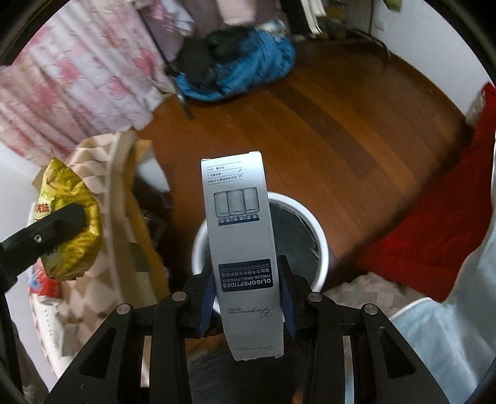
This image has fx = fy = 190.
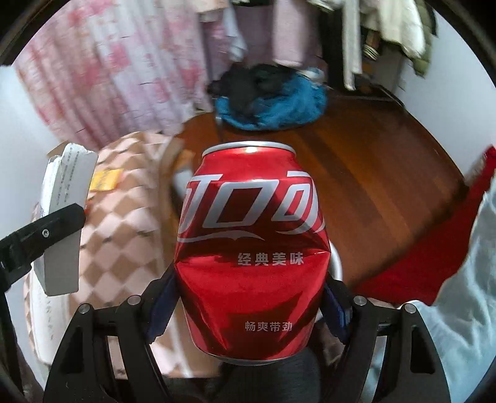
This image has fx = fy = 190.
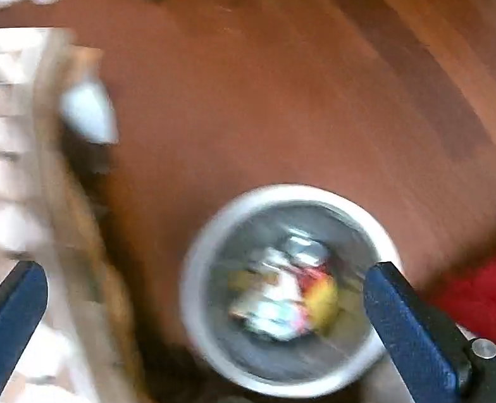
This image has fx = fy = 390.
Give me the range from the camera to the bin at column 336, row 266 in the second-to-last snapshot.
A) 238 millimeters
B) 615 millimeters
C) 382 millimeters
C
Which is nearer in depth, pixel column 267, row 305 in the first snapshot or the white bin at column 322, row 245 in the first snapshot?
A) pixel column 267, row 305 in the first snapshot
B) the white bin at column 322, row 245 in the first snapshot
A
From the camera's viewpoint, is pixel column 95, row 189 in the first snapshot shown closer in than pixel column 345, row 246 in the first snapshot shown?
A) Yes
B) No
A
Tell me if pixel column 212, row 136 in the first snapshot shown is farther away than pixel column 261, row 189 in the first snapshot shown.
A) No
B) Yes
B
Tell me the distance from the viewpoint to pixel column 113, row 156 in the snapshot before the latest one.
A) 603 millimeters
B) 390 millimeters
B
